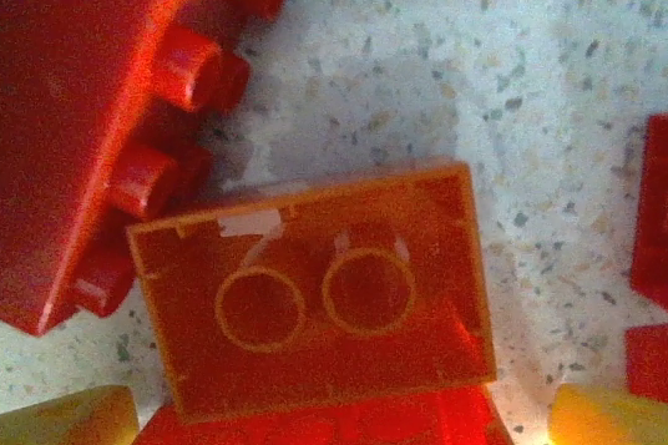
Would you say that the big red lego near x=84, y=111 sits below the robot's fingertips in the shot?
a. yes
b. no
b
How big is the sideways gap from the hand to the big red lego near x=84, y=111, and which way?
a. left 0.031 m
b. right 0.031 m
a
